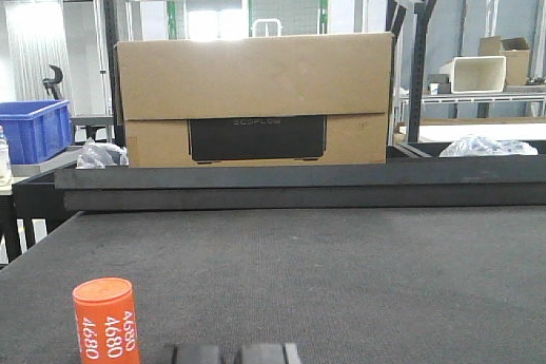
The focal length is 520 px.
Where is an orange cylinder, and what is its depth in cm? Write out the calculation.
Pixel: (108, 333)
Endpoints: (78, 338), (136, 330)
Apparent size = sqrt((136 - 78)^2 + (338 - 330)^2) = 59 px
Real size ≈ 4.2 cm
Depth = focal length * real size / apparent size = 520 * 4.2 / 59 = 37.0 cm
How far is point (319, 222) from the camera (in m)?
0.816
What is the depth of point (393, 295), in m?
0.551
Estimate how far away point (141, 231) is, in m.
0.815
